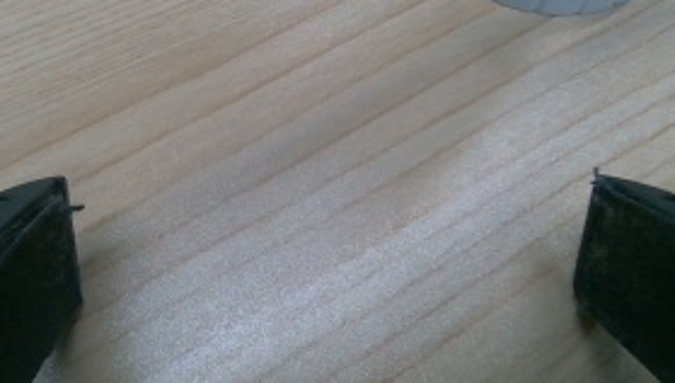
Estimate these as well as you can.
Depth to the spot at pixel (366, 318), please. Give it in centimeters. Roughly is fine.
10
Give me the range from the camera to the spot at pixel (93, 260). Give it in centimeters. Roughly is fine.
9
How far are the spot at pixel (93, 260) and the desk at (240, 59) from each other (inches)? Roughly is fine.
2
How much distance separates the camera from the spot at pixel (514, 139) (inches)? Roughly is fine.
4
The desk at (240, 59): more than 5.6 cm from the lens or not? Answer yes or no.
yes
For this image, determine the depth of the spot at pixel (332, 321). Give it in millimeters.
94
